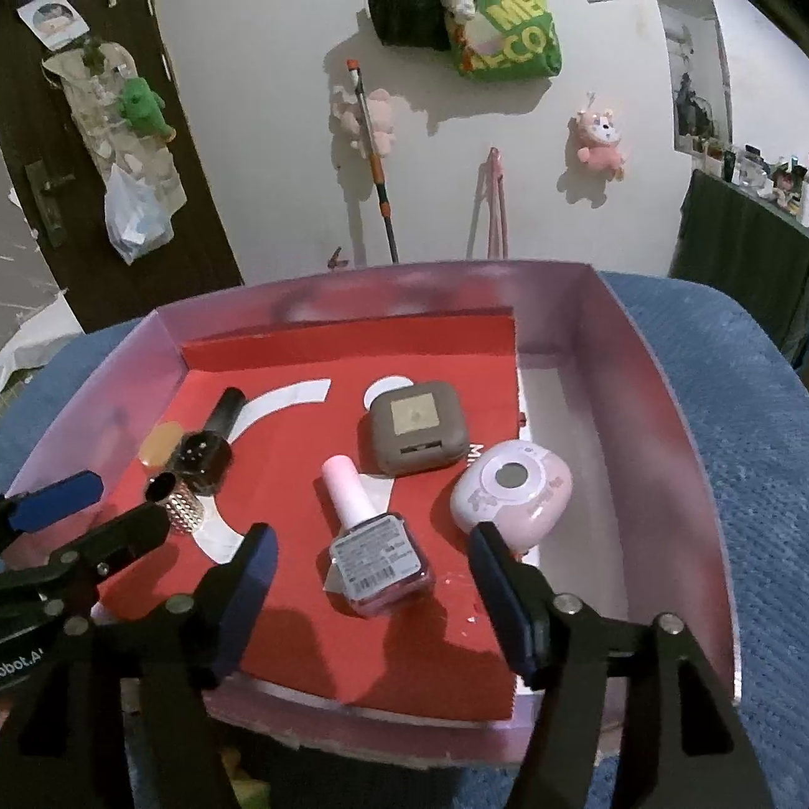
1. Seen from the camera, does reaching the dark bottle at (202, 459) from its left put the hand between the pink polish bottle at (378, 560) and the dark bottle at (202, 459)?
No.
2. Would the dark bottle at (202, 459) appear on the left or right if this photo were shown mirrored?
Right.
